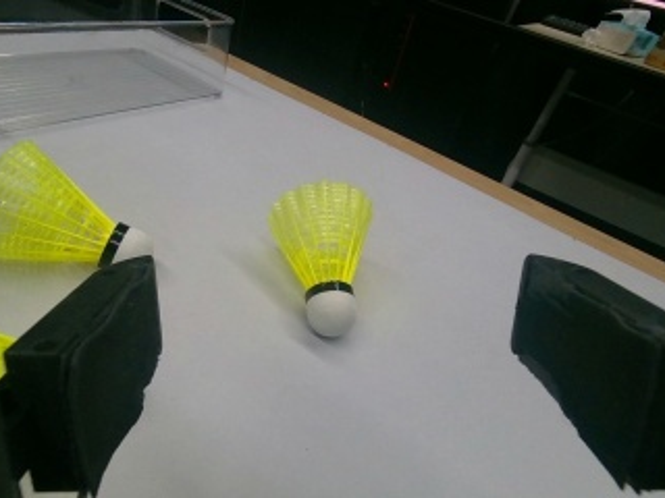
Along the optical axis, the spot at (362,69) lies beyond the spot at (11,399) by 167cm.
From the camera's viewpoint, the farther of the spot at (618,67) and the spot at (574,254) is the spot at (618,67).
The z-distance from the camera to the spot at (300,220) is 25cm.
